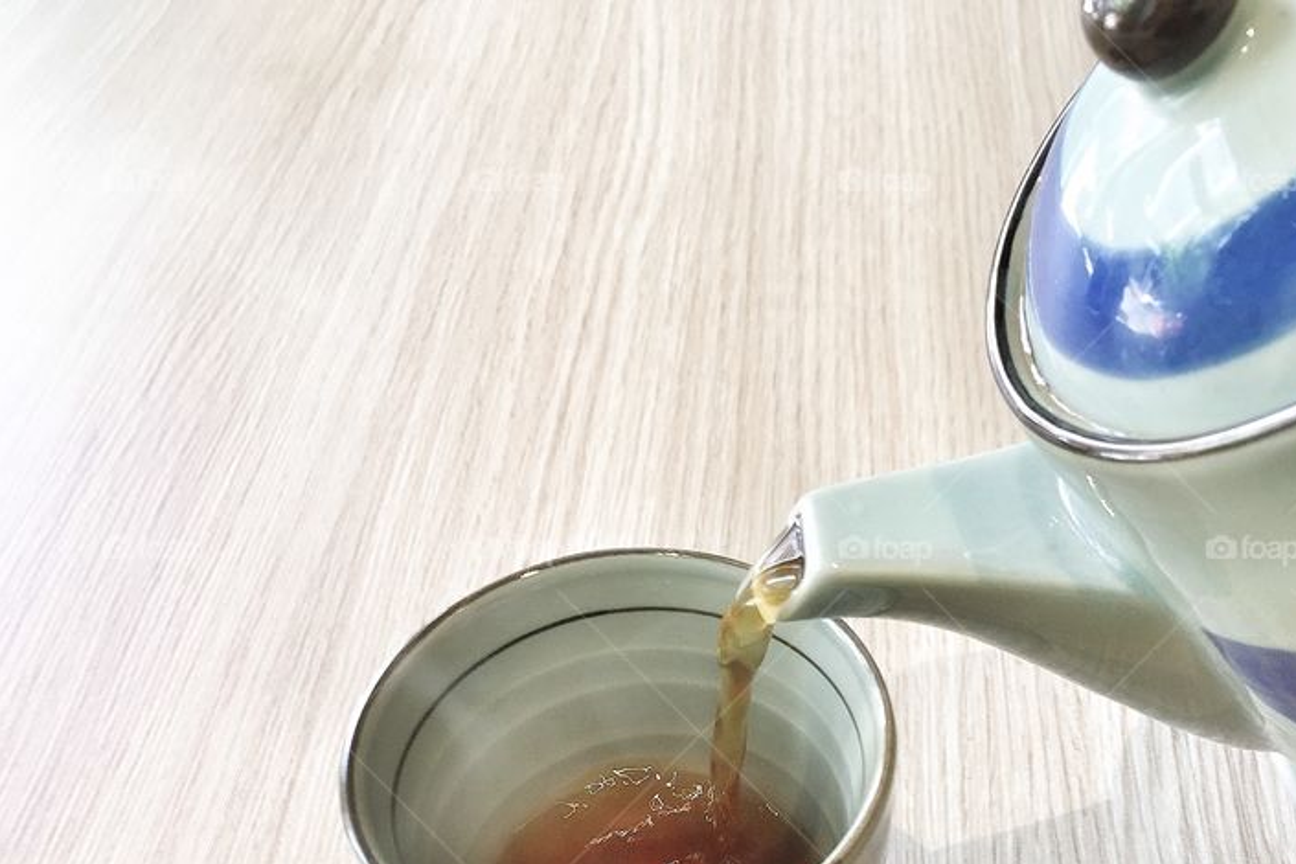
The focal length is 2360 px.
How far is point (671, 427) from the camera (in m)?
0.486
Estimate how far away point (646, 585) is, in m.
0.374
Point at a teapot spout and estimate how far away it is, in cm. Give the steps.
Pixel: (1011, 581)
Opposite edges: (806, 497), (1250, 699)
Apparent size = √((1250 − 806)² + (699 − 497)²) = 488 px
Real size ≈ 7.2 cm
Depth = focal length × real size ÷ apparent size = 2360 × 7.2 ÷ 488 = 34.8 cm
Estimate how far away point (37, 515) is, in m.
0.474
